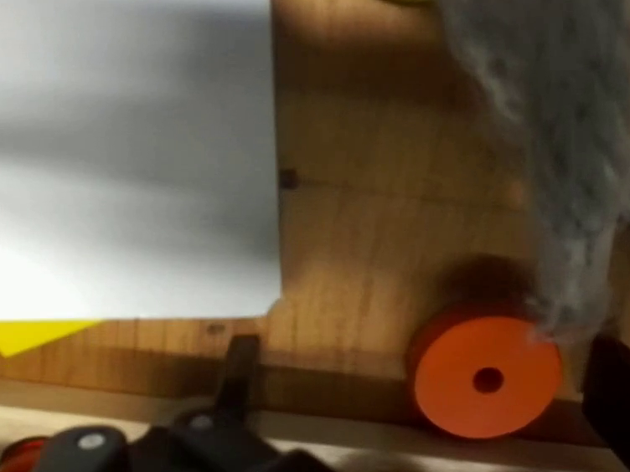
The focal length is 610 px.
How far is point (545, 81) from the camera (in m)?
0.096
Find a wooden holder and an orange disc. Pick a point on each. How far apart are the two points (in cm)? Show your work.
Wooden holder: pixel (343, 442), depth ~ 15.4 cm
Orange disc: pixel (456, 395), depth ~ 14.7 cm
Difference in the image plane ~ 3.0 cm
Depth difference = 15.4 - 14.7 = 0.7 cm
Straight-line distance = sqrt(difference in the image plane**2 + depth difference**2) = sqrt(3.0**2 + 0.7**2) = 3.1 cm
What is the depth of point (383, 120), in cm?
13.1
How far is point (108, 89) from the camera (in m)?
0.105
